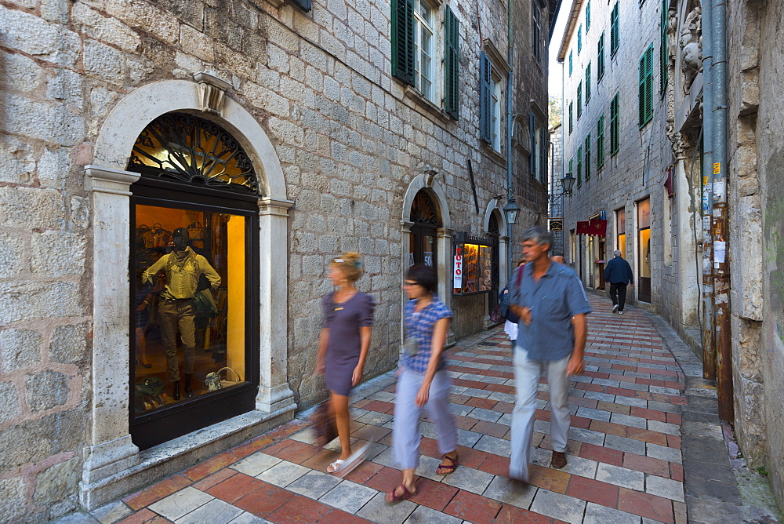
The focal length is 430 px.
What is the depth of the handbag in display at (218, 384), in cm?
376.0
